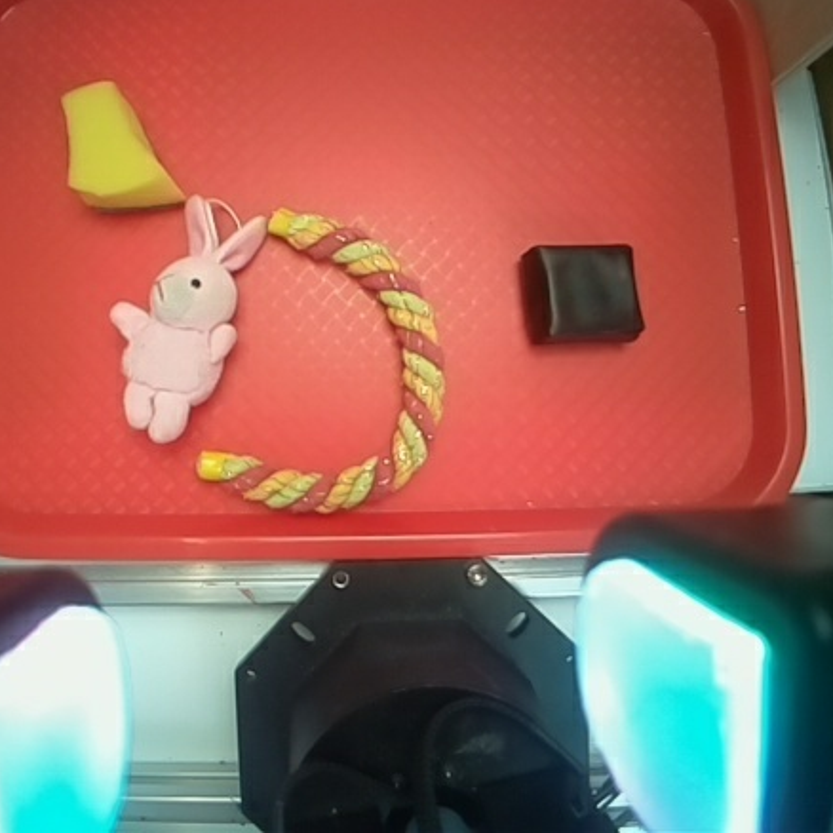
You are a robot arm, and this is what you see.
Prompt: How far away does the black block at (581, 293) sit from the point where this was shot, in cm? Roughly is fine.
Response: The black block at (581, 293) sits about 27 cm away.

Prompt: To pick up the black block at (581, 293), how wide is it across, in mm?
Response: Just about 49 mm.

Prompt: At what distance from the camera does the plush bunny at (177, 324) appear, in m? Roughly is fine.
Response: Depth: 0.26 m.

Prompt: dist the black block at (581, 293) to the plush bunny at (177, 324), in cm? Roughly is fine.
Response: 17 cm or so.

